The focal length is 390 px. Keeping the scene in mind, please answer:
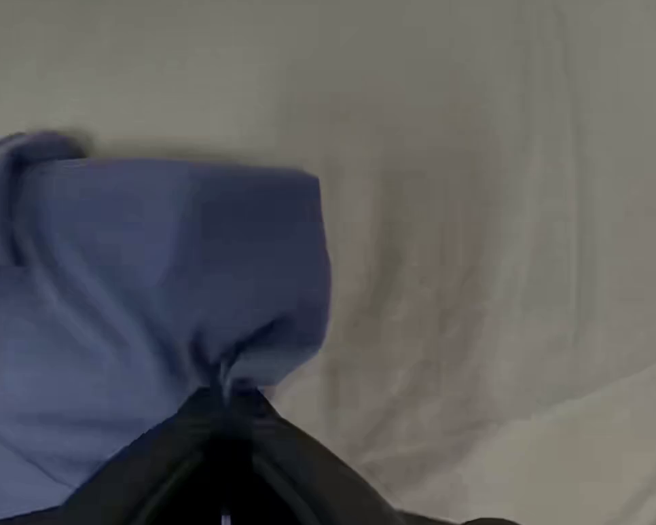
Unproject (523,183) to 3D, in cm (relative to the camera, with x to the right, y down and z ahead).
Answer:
(9.5, -3.4, 17.0)

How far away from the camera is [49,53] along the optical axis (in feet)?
0.476

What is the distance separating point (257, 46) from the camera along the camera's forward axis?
6.38 inches

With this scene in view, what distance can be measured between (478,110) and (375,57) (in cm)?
5.7

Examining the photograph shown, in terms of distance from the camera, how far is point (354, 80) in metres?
0.166

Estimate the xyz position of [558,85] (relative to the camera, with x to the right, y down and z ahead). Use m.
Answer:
(0.140, -0.095, 0.188)

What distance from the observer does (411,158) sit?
16.2cm

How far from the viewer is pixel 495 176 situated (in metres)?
0.168

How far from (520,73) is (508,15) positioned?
49 mm

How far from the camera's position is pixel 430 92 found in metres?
0.171

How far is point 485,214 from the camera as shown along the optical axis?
0.164 meters

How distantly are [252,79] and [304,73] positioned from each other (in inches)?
0.95

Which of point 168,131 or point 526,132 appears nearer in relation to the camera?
point 168,131

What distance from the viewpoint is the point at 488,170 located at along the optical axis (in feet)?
0.549

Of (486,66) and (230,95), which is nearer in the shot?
(230,95)

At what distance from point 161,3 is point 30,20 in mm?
86
